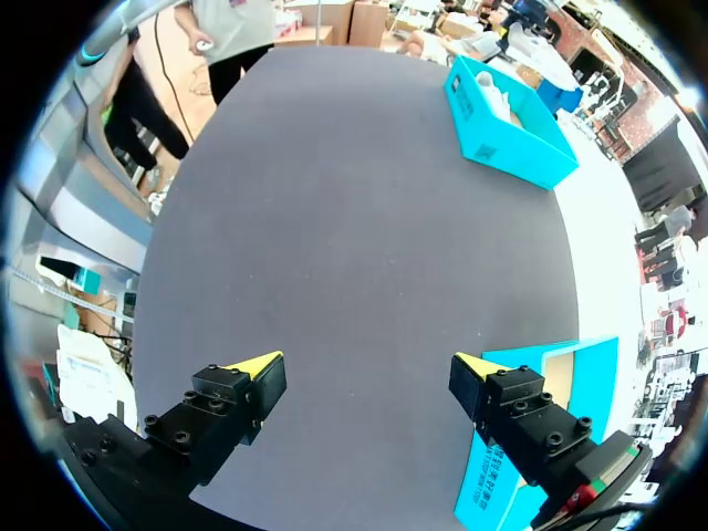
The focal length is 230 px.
Question: Can you see whether point (325, 379) or point (389, 91) is farther from the camera?
Answer: point (389, 91)

Question: Can you see whether point (480, 145) or point (404, 439) is farther from the camera?
Answer: point (480, 145)

Question: Can you see whether point (342, 410) or point (195, 180) is farther from the camera?
Answer: point (195, 180)

Question: Estimate how far from the lens point (535, 241) is. Answer in millimetres. Leave out the unit.
Answer: 425

